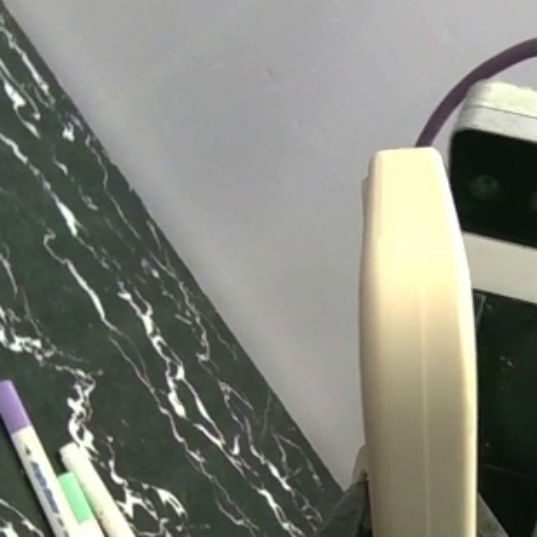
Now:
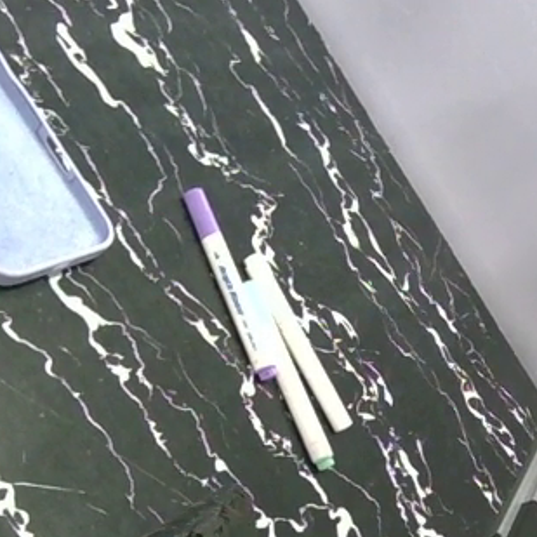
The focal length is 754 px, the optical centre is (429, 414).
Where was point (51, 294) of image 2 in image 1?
out of view
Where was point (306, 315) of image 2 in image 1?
[129, 498]
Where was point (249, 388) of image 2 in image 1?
out of view
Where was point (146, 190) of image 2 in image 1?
out of view
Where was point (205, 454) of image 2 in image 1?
out of view
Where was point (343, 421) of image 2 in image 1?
out of view
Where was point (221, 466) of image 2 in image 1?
out of view
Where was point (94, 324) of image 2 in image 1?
out of view
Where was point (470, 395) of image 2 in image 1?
out of view
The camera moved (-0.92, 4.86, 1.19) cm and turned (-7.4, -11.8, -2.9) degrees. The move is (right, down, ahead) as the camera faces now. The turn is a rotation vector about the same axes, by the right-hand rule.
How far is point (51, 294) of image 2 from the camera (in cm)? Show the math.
In image 1: out of view, so can't triangulate
Depth: about 35.4 cm
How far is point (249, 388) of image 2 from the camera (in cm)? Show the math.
In image 1: out of view, so can't triangulate
Depth: about 43.4 cm
